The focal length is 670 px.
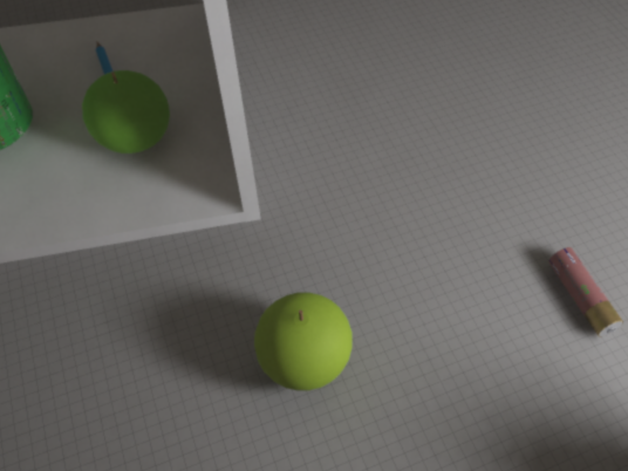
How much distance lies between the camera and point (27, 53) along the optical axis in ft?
2.218

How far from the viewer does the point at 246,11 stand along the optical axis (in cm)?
72.9

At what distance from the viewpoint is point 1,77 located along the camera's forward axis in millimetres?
562

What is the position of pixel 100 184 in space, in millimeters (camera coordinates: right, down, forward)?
(-178, -42, 576)

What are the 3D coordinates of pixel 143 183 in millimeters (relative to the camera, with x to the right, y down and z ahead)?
(-142, -44, 575)

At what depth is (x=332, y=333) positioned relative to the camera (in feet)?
1.439

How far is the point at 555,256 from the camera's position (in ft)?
1.685

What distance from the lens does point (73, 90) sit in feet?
2.111

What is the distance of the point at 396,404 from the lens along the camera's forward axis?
46.7 centimetres

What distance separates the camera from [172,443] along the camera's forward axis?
1.502ft

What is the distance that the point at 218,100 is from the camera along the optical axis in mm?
631

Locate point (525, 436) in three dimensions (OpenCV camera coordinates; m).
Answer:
(0.144, 0.137, 0.450)
